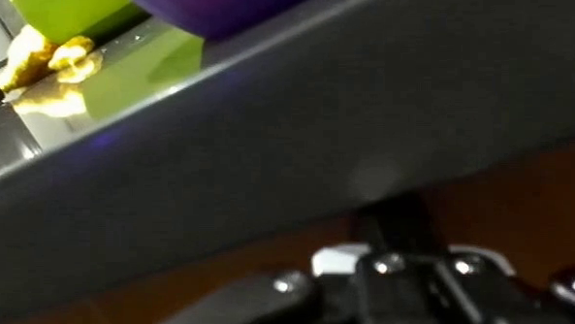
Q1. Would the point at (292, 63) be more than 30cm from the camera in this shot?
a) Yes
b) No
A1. b)

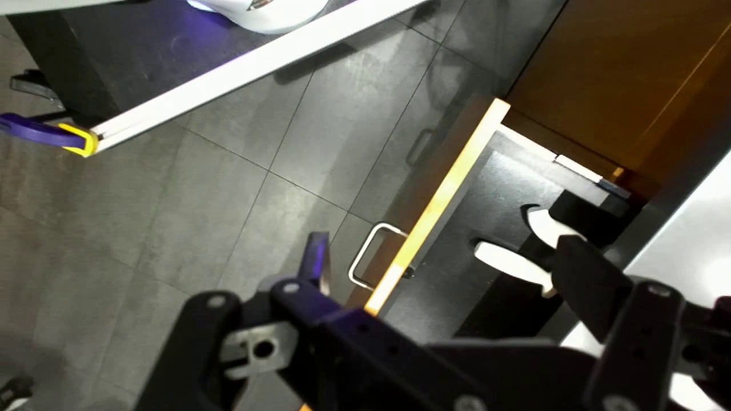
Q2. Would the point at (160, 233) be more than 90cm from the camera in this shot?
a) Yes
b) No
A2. a)

